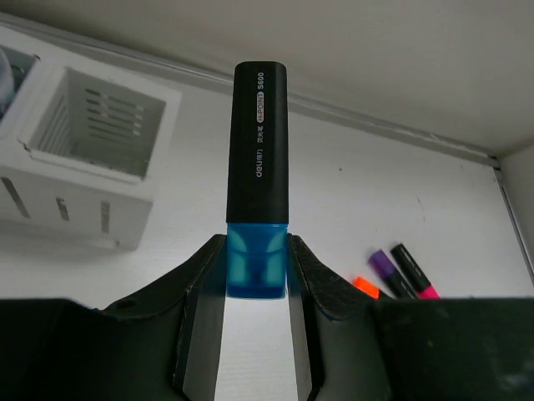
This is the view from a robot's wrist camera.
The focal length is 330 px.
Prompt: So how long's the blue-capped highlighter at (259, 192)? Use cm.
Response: 10.3 cm.

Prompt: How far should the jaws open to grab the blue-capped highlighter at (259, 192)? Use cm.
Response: 2.5 cm.

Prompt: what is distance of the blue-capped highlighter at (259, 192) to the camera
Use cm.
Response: 13.4 cm.

